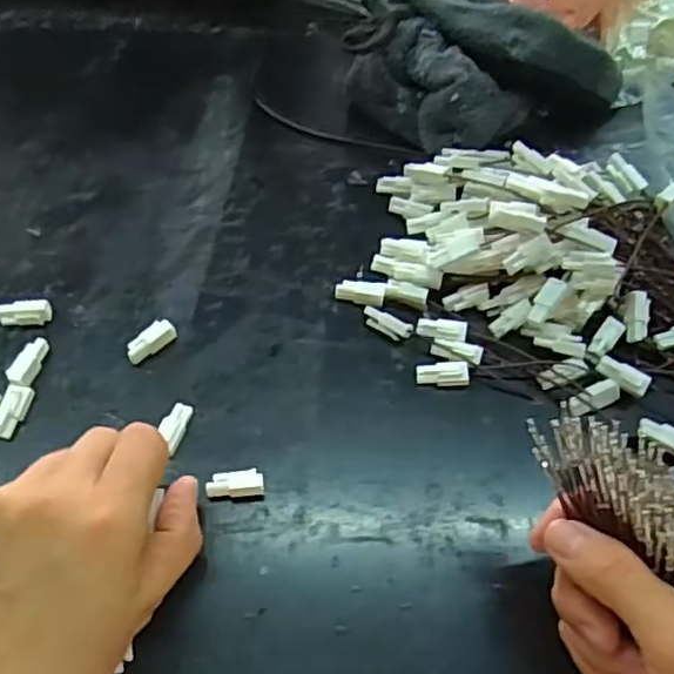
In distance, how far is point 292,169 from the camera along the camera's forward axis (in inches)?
17.17

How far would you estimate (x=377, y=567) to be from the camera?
0.309m

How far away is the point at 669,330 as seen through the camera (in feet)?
1.217

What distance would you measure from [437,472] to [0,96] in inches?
14.12

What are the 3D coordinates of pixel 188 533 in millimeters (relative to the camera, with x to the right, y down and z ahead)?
(-60, 79, 294)

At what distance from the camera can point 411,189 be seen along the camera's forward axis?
417mm

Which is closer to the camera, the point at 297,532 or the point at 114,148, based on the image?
the point at 297,532

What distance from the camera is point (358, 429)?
1.132 ft

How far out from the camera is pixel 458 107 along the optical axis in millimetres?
420

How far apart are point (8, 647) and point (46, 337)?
16.6 centimetres

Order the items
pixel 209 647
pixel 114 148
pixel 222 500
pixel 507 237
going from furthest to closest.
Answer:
pixel 114 148
pixel 507 237
pixel 222 500
pixel 209 647

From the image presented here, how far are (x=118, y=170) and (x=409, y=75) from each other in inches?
7.13

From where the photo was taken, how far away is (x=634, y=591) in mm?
238

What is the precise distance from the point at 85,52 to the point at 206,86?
88 millimetres

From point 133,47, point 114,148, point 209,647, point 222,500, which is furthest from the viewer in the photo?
point 133,47

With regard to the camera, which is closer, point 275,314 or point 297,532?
point 297,532

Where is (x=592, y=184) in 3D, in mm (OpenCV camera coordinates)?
(136, -81, 390)

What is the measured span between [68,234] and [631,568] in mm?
325

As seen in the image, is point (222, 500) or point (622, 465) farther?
point (222, 500)

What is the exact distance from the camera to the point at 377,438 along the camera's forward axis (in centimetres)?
34.4

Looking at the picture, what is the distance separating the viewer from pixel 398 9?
0.454 m

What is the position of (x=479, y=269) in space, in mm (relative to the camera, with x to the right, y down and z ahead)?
(73, -35, 376)

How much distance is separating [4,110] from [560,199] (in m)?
0.337
